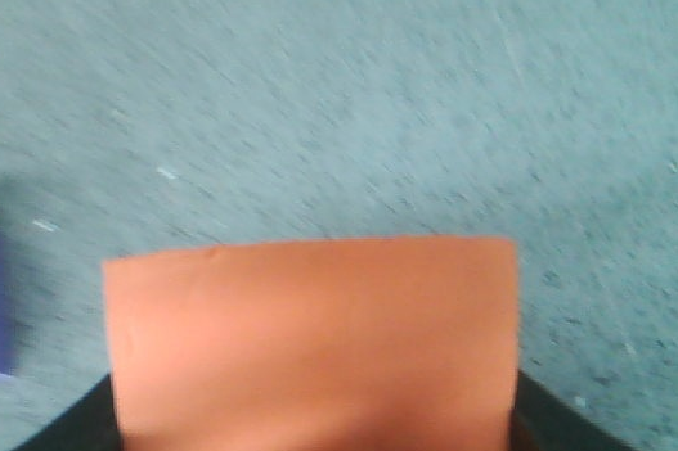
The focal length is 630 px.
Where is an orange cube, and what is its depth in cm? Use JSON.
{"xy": [313, 400], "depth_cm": 8.3}
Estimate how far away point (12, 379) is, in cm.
23.3
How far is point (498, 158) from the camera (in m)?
0.26
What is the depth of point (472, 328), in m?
0.09
